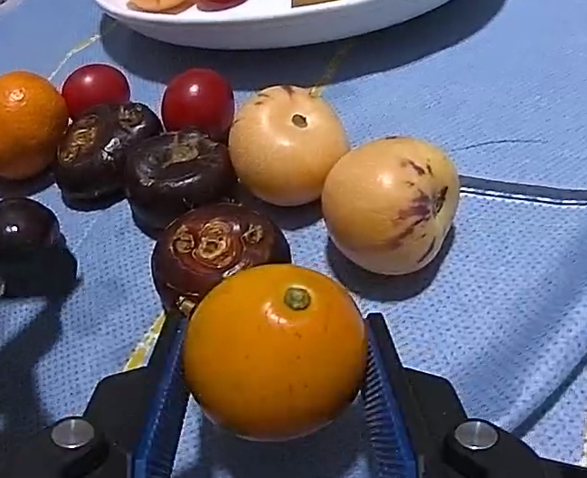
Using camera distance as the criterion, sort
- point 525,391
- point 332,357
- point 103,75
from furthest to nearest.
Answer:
point 103,75
point 525,391
point 332,357

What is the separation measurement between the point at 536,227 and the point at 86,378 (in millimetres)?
151

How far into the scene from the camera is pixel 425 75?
23.0 cm

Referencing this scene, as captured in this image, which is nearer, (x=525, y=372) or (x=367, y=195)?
(x=525, y=372)

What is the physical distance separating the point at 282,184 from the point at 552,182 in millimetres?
94

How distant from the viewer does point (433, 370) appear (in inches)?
5.77

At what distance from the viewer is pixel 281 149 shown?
17.3 centimetres

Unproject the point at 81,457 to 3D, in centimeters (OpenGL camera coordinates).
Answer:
(-3.0, -3.2, -7.1)

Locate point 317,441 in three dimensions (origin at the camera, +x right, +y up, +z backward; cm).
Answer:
(0.7, -5.3, -13.9)

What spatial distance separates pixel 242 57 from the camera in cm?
26.2

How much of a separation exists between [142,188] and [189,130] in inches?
1.17

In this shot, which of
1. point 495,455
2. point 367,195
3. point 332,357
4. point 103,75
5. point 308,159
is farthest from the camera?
point 103,75

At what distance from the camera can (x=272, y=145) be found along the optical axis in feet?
0.57

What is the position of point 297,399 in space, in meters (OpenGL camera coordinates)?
(0.001, -0.029, -0.098)

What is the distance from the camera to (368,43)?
0.25 m

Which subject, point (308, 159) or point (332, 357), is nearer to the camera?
point (332, 357)

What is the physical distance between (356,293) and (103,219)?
10.1 cm

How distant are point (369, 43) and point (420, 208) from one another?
0.451ft

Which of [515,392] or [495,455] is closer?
[495,455]

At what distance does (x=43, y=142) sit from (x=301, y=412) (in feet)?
0.55

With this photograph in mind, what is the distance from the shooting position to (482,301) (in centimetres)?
15.7

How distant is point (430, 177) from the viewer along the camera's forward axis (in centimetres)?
14.9

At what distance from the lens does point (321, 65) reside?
0.25 meters
